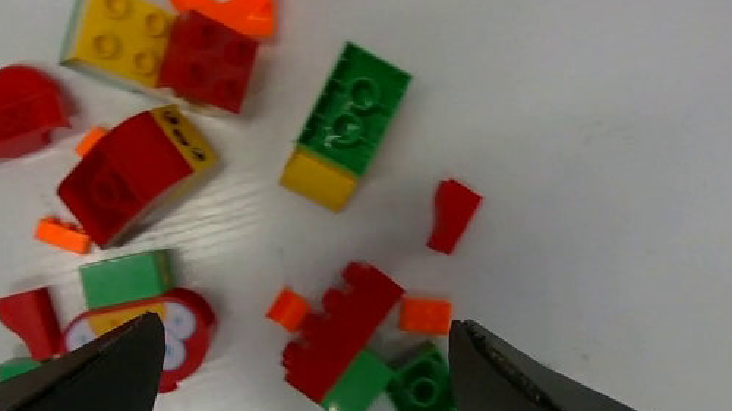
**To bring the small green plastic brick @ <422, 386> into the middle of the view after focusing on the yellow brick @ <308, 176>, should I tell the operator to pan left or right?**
Right.

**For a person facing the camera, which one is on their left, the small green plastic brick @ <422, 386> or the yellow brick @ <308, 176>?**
The small green plastic brick.

